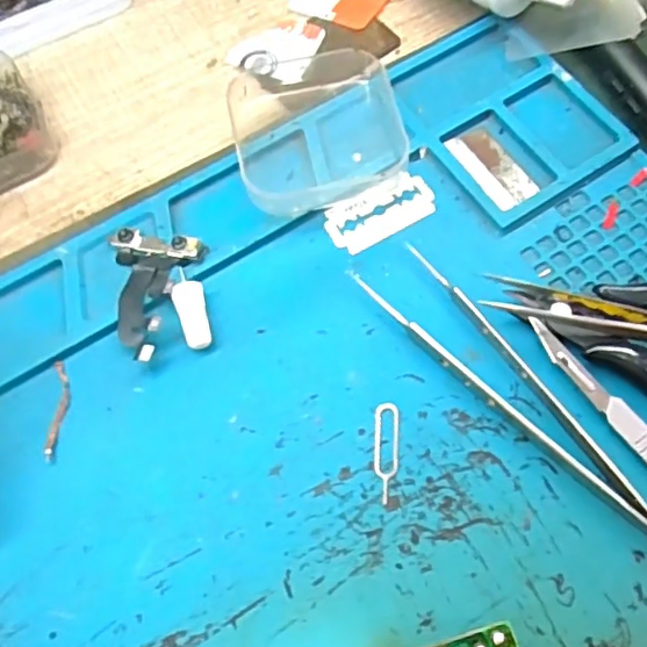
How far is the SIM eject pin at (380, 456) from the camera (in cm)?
21.7
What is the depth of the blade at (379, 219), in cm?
25.4
